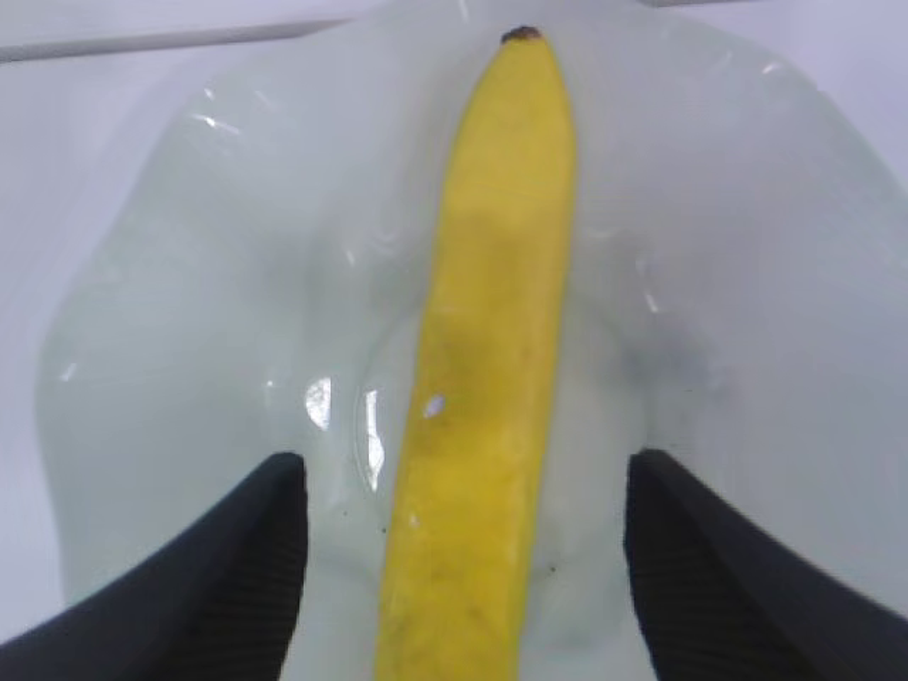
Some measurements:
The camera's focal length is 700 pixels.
What's the sideways correction so the jaws line up with the plate at [214, 284]?
[a] left 0.068 metres
[b] right 0.068 metres

[a]

wrist view, how much up or down to line the jaws with the plate at [214, 284]?

up 0.013 metres

remaining fingertip advance to the plate at [214, 284]?
[a] 0.079 metres
[b] 0.189 metres
[c] 0.051 metres
[d] 0.122 metres

[a]

